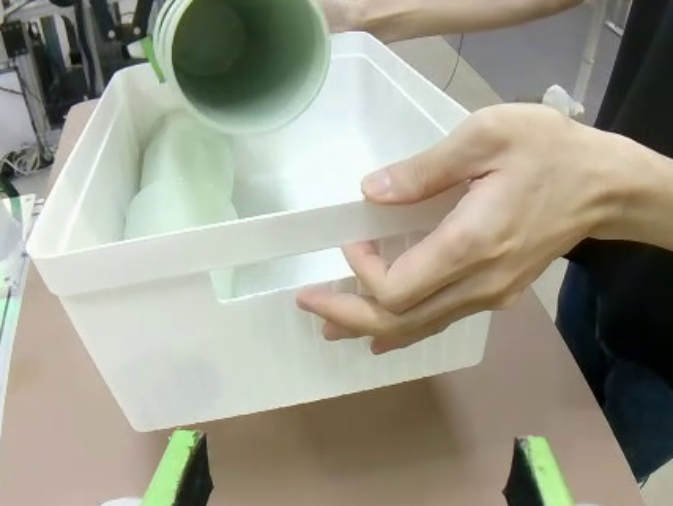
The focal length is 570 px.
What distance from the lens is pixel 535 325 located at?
0.604 m

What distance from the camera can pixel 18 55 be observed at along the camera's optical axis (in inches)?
81.43

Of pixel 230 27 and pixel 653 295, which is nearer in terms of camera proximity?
pixel 230 27

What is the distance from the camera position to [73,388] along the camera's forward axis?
532 mm

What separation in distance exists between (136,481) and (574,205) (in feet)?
1.419

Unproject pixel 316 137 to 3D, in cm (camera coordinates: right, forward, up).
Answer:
(-2.1, 58.3, 12.0)

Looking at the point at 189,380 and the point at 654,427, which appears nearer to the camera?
the point at 189,380

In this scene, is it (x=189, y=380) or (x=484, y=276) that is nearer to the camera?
(x=484, y=276)

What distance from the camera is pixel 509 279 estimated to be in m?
0.247

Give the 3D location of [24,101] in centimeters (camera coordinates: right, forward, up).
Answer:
(-134.5, 214.2, 67.5)

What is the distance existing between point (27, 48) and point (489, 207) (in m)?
2.460

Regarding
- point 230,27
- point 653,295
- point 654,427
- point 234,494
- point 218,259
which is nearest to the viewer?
point 218,259

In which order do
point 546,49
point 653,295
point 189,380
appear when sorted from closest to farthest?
point 189,380 < point 653,295 < point 546,49

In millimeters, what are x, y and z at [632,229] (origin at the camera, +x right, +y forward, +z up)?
(147, 255, 13)

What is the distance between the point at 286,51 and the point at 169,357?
0.650ft

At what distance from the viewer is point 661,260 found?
1.700 ft

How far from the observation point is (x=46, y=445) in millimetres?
484

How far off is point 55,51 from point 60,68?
0.312 feet

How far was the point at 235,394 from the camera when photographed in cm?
35.1

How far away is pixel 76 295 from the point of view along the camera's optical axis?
0.902ft

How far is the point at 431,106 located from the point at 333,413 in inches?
11.64

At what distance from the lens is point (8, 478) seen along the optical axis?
45.5 centimetres

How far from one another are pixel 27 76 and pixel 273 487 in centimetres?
230.8
